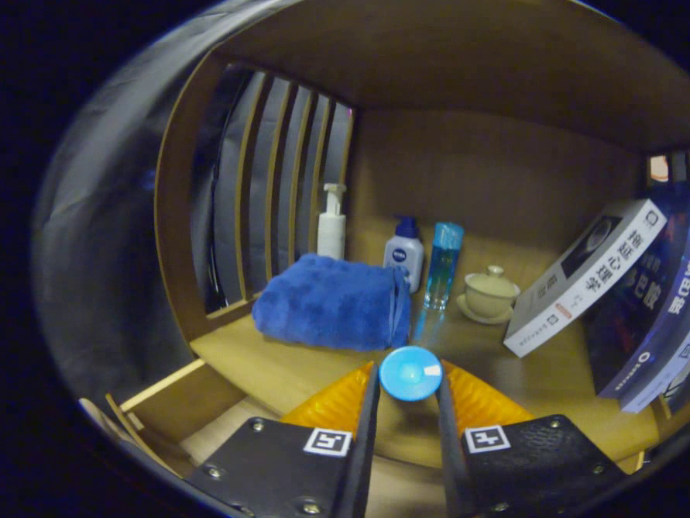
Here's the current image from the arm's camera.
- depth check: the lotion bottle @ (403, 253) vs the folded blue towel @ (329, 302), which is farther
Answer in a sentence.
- Between the folded blue towel @ (329, 302) and the lotion bottle @ (403, 253), the one that lies farther from the camera is the lotion bottle.
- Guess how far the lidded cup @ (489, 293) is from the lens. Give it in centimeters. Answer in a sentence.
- The depth of the lidded cup @ (489, 293) is 27.2 cm.
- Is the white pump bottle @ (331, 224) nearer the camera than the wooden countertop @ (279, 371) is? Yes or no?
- no
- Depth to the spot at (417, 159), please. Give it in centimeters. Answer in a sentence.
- The spot at (417, 159) has a depth from the camera of 38.0 cm.
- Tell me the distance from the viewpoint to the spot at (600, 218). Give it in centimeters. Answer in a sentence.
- The spot at (600, 218) appears at a camera distance of 21.0 cm.
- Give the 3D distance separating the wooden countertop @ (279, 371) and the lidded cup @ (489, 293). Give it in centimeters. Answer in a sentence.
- Taking depth into account, the wooden countertop @ (279, 371) and the lidded cup @ (489, 293) are 26.2 cm apart.
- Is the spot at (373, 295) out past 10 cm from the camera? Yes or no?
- yes
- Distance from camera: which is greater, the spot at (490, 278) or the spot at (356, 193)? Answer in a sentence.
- Ranking the spot at (490, 278) and the spot at (356, 193) by depth, the farther comes out as the spot at (356, 193).
